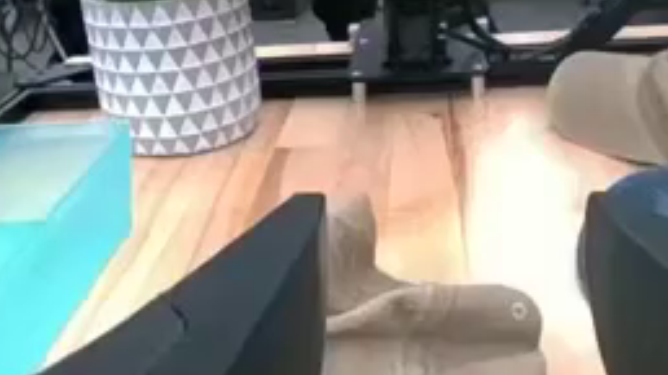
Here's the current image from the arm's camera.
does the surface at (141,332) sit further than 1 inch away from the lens yes
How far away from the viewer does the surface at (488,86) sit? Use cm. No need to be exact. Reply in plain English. The surface at (488,86) sits 74 centimeters from the camera.
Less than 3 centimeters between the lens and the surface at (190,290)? no
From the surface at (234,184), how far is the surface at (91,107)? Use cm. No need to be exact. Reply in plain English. From the surface at (234,184) to the surface at (91,107) it is 25 centimeters.
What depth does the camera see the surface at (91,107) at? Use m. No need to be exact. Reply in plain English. The range from the camera to the surface at (91,107) is 0.79 meters.
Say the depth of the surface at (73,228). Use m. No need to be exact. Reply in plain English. Seen from the camera, the surface at (73,228) lies at a depth of 0.46 meters.
